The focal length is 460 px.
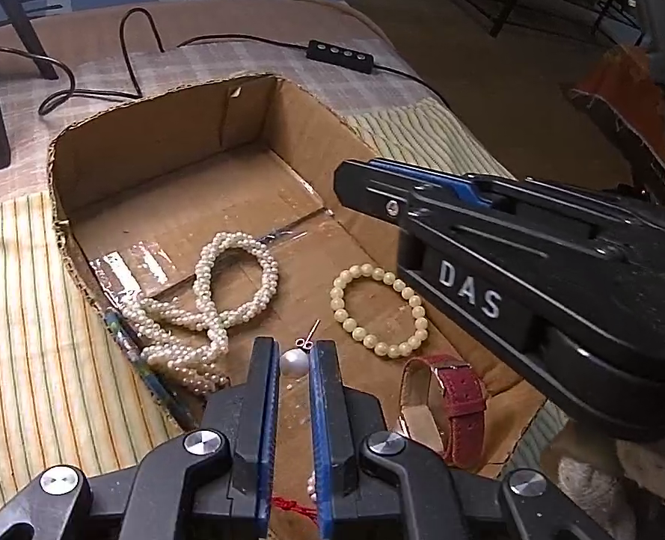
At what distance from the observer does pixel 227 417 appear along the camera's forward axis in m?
0.089

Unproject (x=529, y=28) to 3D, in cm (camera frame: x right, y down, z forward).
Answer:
(95.9, -110.9, 181.6)

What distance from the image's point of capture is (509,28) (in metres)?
1.714

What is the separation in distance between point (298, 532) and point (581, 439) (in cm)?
13.9

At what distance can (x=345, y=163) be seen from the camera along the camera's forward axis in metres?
0.179

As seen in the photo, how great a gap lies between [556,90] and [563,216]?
1.648 metres

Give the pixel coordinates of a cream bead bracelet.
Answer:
[379, 310]

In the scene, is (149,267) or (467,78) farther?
(467,78)

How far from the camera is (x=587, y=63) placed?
1.837 m

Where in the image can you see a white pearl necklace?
(215, 288)

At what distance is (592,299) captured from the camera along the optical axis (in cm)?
7.3

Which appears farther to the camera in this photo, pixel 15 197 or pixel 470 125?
pixel 470 125

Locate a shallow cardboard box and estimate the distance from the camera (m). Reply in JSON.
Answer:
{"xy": [170, 123], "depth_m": 0.264}

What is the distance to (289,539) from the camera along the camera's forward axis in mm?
192

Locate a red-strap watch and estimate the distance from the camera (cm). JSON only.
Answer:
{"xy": [454, 400], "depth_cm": 19.5}

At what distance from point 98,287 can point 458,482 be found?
0.653 feet

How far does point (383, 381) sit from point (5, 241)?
0.239 metres

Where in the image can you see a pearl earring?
[293,360]

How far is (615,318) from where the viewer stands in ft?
0.226

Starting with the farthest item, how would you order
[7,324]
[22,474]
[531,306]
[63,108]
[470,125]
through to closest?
[470,125] → [63,108] → [7,324] → [22,474] → [531,306]

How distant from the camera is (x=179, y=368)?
0.665 ft

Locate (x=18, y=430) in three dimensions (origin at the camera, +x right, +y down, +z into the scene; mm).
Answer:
(-153, 84, 180)
